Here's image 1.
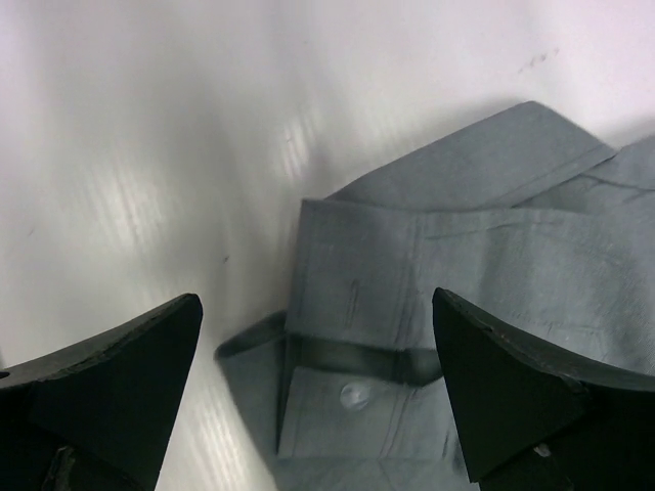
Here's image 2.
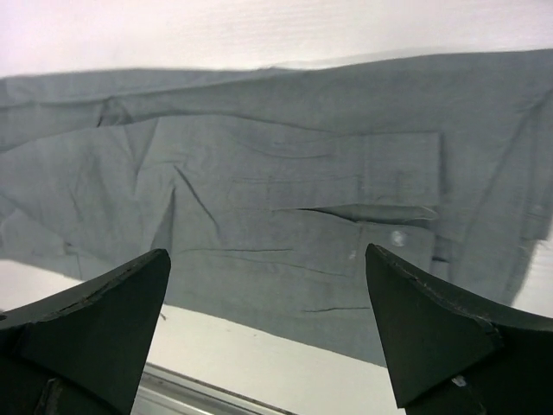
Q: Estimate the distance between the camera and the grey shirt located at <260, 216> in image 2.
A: It's roughly 29.0 cm from the lens.
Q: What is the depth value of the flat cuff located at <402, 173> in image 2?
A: Roughly 23.7 cm.
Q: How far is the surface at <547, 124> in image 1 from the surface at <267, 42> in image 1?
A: Roughly 13.9 cm.
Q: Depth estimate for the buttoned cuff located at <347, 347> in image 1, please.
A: Its depth is about 18.3 cm.
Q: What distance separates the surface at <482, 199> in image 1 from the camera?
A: Maybe 18.7 cm.
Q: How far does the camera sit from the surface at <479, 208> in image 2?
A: 22.2 cm.
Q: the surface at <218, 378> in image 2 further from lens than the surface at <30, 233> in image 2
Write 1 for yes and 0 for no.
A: 0
